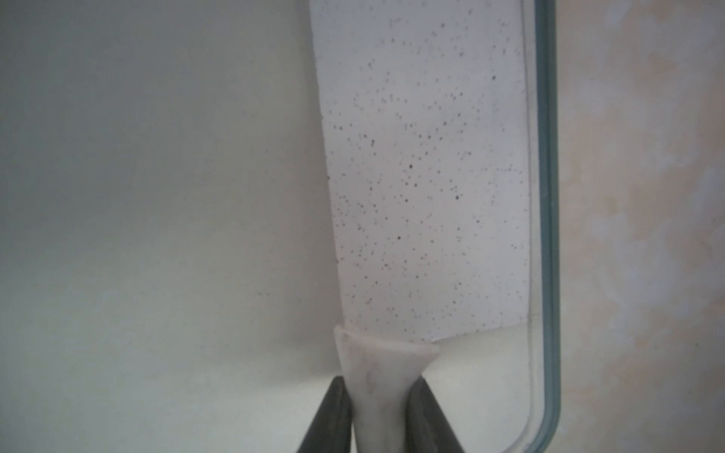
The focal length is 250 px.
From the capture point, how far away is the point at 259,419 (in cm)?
10.8

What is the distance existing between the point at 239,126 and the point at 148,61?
0.032 m

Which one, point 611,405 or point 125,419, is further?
point 611,405

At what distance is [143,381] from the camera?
3.94 inches

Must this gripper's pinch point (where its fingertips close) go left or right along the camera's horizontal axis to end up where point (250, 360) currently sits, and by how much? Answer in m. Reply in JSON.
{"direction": "left", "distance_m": 0.047}

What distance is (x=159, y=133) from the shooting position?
0.086m

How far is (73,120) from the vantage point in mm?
83

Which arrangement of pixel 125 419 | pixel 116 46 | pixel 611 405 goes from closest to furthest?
pixel 116 46
pixel 125 419
pixel 611 405

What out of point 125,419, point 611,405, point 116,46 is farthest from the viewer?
point 611,405

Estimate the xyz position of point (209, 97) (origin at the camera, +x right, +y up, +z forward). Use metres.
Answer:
(-0.052, 0.042, 0.085)

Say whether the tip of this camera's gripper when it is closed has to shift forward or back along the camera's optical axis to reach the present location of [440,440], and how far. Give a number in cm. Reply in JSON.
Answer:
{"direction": "back", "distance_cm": 3.8}

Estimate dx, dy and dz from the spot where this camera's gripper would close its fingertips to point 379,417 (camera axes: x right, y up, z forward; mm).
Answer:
(4, -4, -17)

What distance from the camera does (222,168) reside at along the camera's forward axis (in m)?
0.089

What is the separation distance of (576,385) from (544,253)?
7.1 centimetres

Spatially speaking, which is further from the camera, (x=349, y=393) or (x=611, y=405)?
(x=611, y=405)

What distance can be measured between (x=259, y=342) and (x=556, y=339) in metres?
0.127

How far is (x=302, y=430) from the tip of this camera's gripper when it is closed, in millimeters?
44

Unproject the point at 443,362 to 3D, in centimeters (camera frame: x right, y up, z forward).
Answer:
(3.4, -5.3, 10.9)

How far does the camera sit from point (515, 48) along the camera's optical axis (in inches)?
3.50

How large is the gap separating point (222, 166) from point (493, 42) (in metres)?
0.102

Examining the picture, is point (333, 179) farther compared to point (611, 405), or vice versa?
point (611, 405)

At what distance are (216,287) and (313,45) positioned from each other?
0.087m

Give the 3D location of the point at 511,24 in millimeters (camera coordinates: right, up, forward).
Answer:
(51, 67, 88)

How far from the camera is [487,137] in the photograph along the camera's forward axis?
0.091 meters

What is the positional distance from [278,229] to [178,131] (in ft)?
0.148

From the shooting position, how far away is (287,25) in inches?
3.29

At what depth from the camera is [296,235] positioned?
96 millimetres
